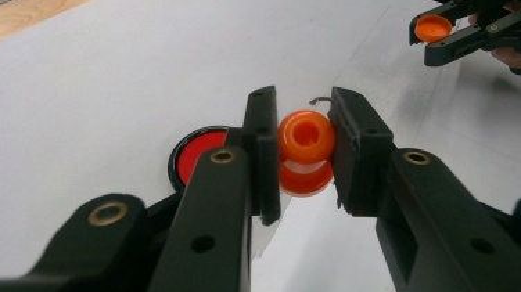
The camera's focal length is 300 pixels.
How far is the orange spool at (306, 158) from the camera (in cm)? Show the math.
True size ≈ 3.0 cm
Endpoints: (306, 111), (306, 195)
Size in the image = 195 - 111 = 84 px
Depth = focal length × true size / size in the image = 300 × 3.0 / 84 = 10.7 cm
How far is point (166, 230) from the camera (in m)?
0.071
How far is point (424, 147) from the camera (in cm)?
26.4
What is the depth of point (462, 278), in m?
0.047
